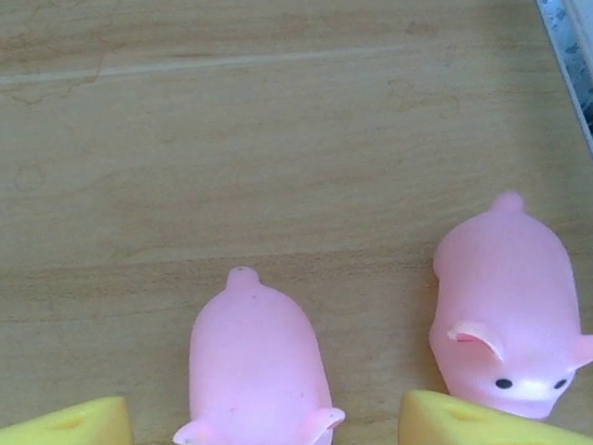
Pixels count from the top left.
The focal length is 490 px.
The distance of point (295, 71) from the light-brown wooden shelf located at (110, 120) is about 62 mm.
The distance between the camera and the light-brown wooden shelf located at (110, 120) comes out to 152 mm.
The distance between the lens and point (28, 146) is 147 mm.
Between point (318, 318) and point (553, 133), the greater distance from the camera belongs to point (553, 133).
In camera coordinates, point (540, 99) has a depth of 156 mm.
